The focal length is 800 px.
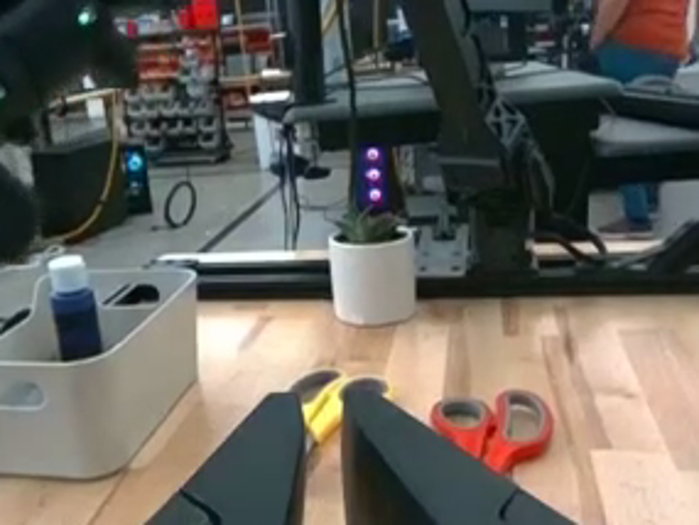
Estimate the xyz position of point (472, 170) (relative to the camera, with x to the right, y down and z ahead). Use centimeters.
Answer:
(10.5, -8.0, 71.8)

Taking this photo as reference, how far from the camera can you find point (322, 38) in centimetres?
119.9

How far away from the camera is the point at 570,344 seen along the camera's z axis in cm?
64.5

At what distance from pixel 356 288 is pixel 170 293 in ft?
0.56

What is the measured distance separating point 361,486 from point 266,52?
517.7cm

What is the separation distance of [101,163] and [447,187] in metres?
4.07

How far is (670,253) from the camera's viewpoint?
0.74 m

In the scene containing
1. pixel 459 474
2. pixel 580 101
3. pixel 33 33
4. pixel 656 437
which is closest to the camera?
pixel 459 474

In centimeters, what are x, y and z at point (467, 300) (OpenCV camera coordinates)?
(10.6, 3.6, 75.3)

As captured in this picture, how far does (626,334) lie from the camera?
656 millimetres

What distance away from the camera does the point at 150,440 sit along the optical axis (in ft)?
1.70

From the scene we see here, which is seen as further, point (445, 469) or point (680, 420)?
point (680, 420)

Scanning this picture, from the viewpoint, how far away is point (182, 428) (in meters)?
0.54

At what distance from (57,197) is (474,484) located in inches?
175.34

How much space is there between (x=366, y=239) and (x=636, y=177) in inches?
23.55

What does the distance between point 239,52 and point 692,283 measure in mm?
4586

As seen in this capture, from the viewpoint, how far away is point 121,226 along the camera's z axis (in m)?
4.50

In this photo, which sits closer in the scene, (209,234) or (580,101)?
(580,101)

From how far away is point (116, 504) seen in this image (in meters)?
0.45

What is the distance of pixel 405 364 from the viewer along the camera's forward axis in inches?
24.51

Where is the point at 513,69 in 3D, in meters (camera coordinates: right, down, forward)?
(0.256, -0.306, 1.313)

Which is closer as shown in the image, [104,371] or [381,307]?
[104,371]

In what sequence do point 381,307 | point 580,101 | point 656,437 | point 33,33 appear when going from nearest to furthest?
1. point 33,33
2. point 656,437
3. point 381,307
4. point 580,101
